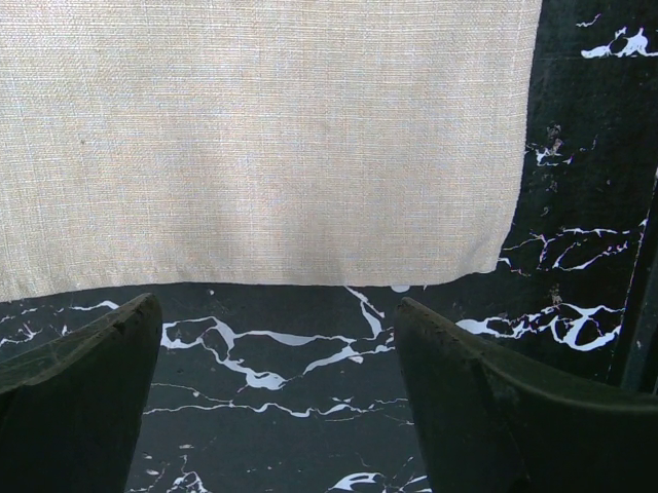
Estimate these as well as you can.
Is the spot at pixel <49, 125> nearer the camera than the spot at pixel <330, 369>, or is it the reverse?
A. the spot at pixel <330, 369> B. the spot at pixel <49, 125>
B
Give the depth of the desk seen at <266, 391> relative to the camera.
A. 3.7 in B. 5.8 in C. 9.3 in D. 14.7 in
C
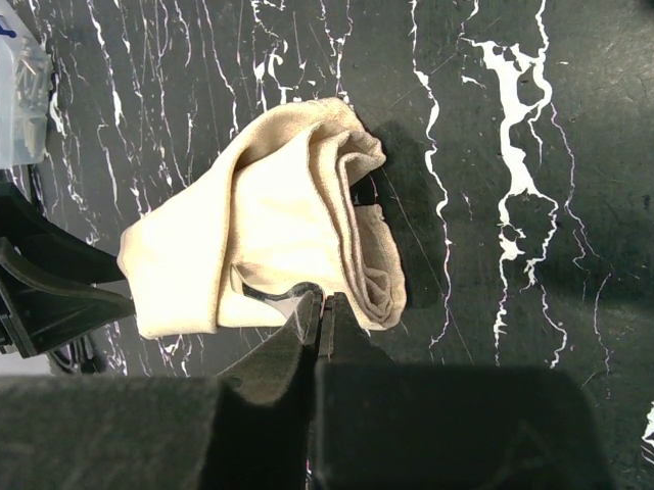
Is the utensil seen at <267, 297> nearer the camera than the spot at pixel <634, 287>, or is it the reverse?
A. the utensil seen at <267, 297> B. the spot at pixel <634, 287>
B
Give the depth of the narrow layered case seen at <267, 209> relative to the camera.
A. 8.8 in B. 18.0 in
A
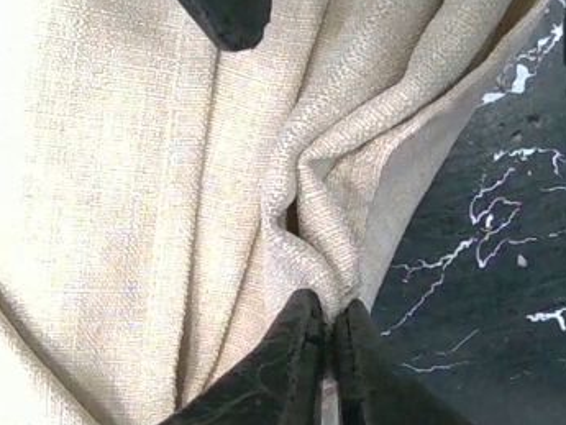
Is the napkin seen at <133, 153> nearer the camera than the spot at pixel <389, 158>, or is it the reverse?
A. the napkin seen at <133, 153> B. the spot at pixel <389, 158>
B
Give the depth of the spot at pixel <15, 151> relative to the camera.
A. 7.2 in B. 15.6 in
A
